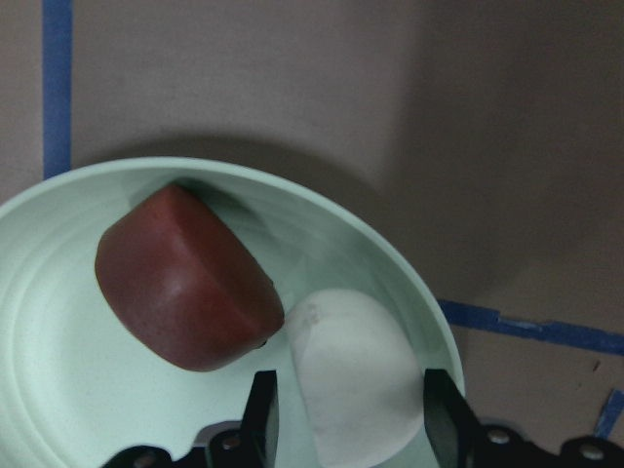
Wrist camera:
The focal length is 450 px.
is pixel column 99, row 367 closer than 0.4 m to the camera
yep

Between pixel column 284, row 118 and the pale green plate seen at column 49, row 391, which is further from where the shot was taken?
the pale green plate seen at column 49, row 391

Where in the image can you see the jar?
can't see any jar

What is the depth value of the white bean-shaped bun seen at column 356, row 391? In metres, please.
0.147 m

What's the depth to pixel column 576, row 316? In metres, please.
0.181 m

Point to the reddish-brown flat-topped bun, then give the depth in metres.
column 186, row 283, 0.133 m

